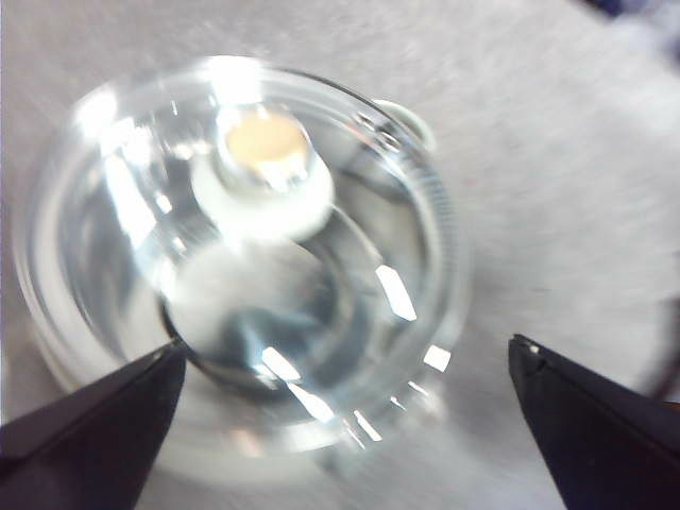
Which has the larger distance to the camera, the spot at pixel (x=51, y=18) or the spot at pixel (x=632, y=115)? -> spot at pixel (x=632, y=115)
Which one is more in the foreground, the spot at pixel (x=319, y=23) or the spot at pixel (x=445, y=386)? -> spot at pixel (x=445, y=386)
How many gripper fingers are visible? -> two
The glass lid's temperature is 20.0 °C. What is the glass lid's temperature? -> 20.0 °C
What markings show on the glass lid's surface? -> bright white light reflections
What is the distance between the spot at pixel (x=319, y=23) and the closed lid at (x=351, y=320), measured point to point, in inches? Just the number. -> 16.3
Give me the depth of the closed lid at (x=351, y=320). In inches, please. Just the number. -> 14.5
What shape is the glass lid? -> round
